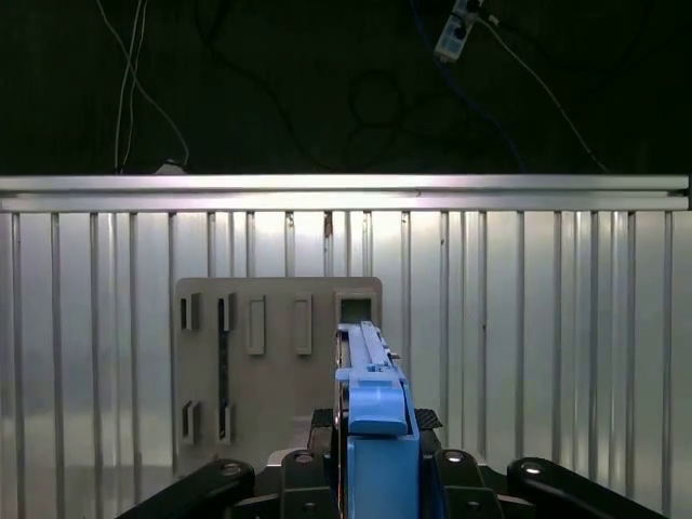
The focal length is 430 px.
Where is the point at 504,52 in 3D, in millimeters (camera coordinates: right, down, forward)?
(471, -619, 1244)

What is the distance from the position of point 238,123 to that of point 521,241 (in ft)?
3.30

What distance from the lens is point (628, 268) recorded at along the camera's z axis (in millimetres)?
447

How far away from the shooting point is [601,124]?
4.107ft

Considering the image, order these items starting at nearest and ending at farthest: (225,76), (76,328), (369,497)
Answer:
(369,497)
(76,328)
(225,76)

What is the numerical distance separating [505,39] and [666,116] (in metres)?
0.53

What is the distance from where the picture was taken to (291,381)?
43.2 cm

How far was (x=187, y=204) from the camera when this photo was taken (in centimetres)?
43.6

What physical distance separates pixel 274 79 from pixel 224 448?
3.550 ft

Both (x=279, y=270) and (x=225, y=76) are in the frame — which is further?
(x=225, y=76)

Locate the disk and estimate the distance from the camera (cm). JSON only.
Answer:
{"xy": [373, 415], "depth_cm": 12.2}

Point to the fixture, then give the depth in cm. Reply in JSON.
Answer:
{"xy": [271, 358], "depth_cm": 43.1}

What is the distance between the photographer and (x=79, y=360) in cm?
43.5

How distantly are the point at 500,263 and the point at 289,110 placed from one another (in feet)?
3.15

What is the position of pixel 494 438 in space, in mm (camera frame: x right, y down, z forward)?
(158, 182, 445)

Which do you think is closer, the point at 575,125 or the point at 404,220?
the point at 404,220

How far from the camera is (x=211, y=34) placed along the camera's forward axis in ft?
4.05

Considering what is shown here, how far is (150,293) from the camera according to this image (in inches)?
17.21

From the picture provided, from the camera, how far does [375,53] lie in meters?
1.23
